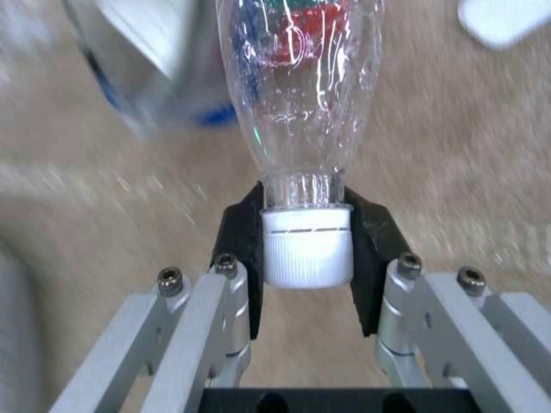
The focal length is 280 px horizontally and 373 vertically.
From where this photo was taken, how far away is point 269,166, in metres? 0.118
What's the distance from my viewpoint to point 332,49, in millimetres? 106
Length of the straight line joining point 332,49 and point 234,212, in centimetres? 6.1
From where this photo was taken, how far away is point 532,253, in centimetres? 28.4
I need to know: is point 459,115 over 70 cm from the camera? No.
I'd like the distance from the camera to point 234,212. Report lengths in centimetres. 11.5
